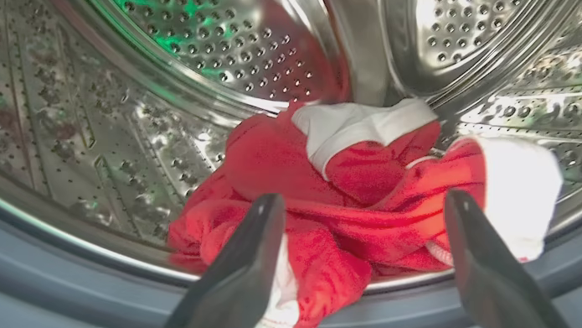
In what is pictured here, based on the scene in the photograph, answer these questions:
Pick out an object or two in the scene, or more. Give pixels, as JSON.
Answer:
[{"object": "clothes", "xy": [263, 159]}]

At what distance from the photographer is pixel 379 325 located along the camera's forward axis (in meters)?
0.169

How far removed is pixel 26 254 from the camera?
0.622ft

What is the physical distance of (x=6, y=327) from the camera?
0.540 ft

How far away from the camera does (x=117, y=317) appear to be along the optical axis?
7.40 inches

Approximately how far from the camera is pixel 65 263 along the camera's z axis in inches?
7.65

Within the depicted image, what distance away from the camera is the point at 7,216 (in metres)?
0.196

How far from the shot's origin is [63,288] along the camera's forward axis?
18.6 centimetres
